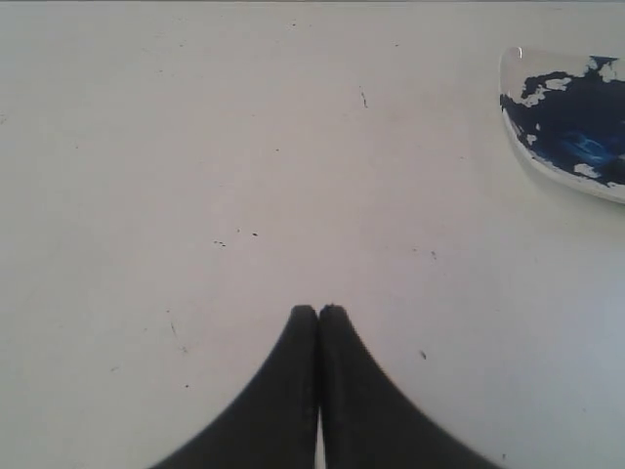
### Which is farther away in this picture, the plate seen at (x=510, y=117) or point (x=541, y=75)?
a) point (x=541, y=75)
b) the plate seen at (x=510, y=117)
a)

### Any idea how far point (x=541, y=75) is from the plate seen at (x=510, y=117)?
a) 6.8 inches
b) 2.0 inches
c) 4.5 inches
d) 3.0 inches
c)

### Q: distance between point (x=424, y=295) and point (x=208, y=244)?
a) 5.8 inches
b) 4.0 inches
a)

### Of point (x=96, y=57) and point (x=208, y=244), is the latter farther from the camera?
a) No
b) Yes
a)

